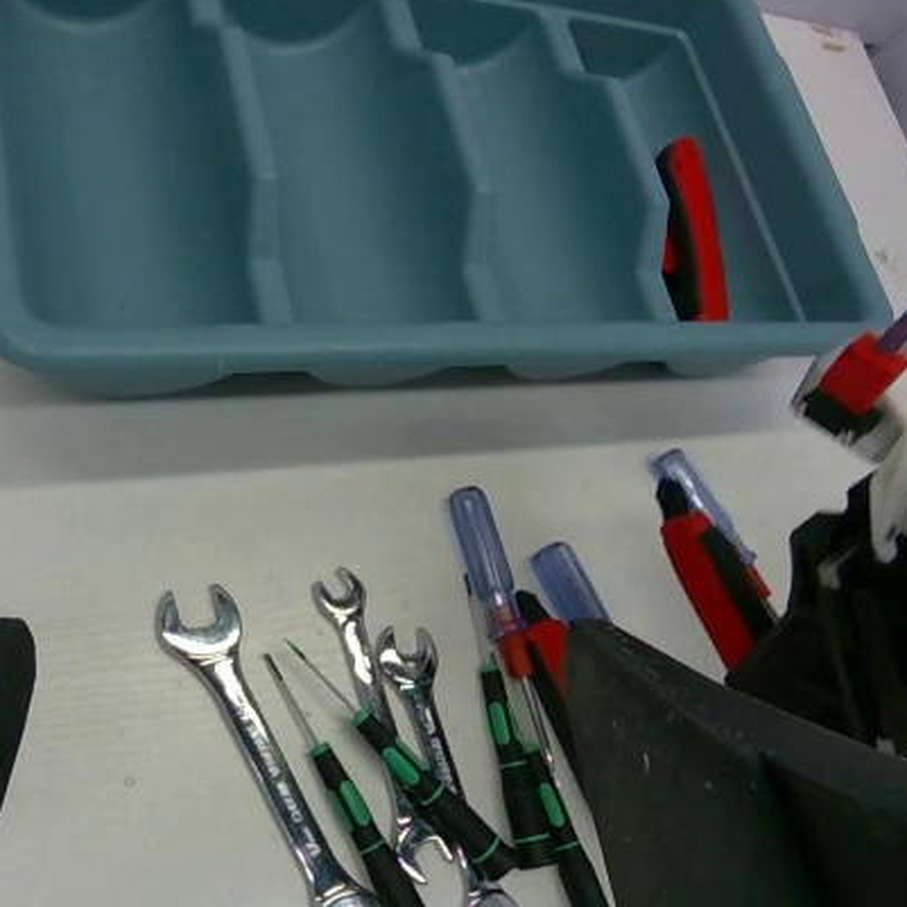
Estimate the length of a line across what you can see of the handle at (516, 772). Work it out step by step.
Physical size ≈ 9.7 cm
Opposite edges: (491, 663), (538, 866)
Size in pixels = √((538 - 491)² + (866 - 663)²) = 208 px
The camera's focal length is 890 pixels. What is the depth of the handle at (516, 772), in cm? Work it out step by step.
Distance = focal length · physical size / size in pixels = 890 · 9.7 / 208 = 41.5 cm
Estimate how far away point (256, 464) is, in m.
0.440
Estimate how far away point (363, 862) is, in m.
0.392
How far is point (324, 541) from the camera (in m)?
0.438
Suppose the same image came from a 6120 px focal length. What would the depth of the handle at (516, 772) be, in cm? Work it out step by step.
Distance = focal length · physical size / size in pixels = 6120 · 9.7 / 208 = 285.4 cm
